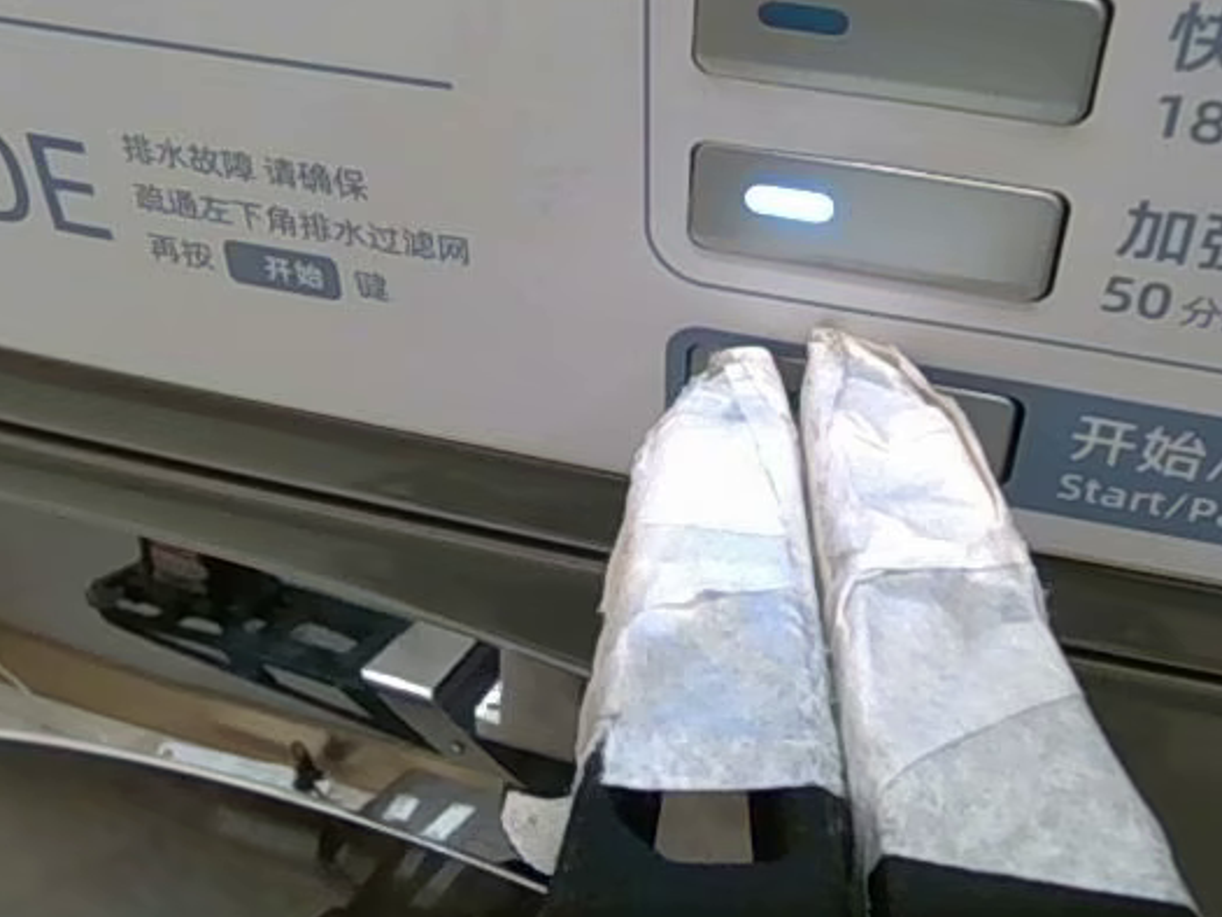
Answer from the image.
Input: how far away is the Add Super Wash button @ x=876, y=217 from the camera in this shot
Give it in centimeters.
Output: 12.8 centimeters.
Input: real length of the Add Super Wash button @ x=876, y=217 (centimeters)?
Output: 3.1 centimeters.
